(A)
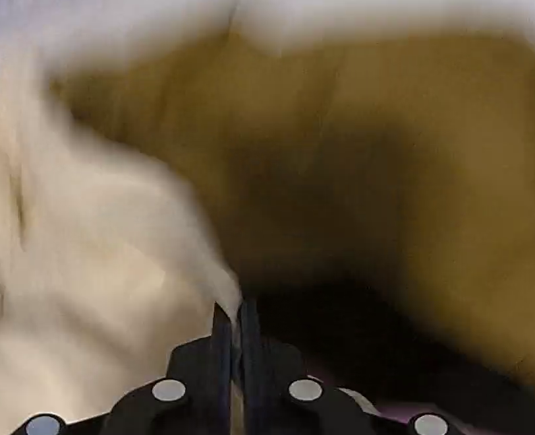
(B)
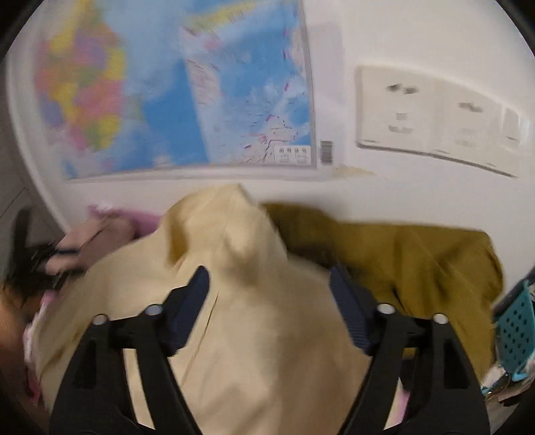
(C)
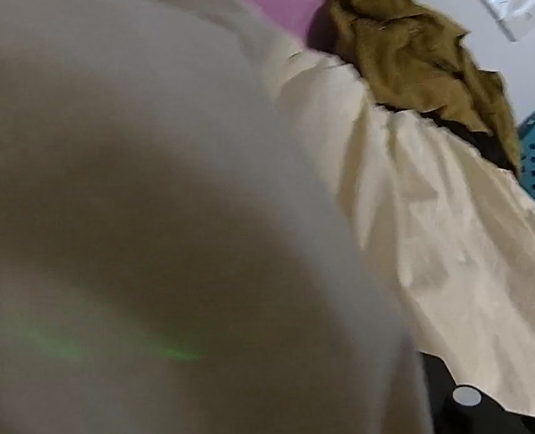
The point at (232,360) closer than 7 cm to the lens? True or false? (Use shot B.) False
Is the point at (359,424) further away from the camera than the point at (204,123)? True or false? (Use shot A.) False
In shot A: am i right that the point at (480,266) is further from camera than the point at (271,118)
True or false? False
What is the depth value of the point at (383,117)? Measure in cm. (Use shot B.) 15.3 cm
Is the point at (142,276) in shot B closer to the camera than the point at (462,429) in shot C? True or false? False
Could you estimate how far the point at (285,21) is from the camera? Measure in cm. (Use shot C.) 36.5 cm
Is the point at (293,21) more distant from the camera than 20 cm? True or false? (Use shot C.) True
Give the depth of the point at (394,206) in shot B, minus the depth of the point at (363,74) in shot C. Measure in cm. -14.5 cm
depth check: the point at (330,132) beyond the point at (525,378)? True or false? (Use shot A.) True
